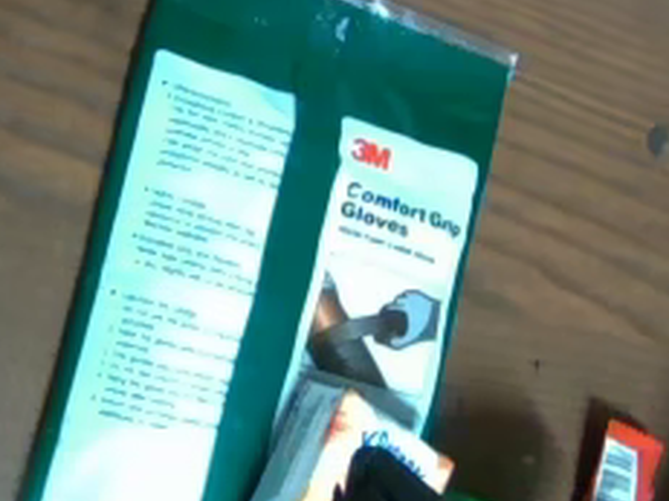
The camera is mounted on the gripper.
The depth of the point at (250, 82) is 31.4 centimeters.
Seen from the camera, the point at (97, 447) lies at a depth of 28.0 centimeters.
Looking through the camera, the point at (592, 91) is about 40.8 centimeters away.
The z-distance from the camera to the point at (204, 15) is 30.9 centimeters.
